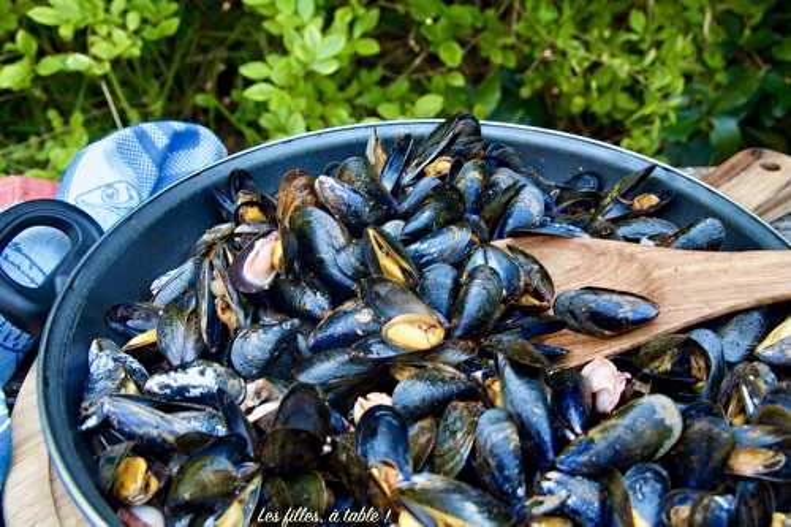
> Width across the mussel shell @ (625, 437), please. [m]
0.02 m
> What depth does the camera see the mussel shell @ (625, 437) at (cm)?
50 cm
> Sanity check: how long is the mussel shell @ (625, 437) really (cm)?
5 cm
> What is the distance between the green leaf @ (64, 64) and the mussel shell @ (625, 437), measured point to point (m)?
0.50 m
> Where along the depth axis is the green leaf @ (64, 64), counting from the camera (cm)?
83 cm
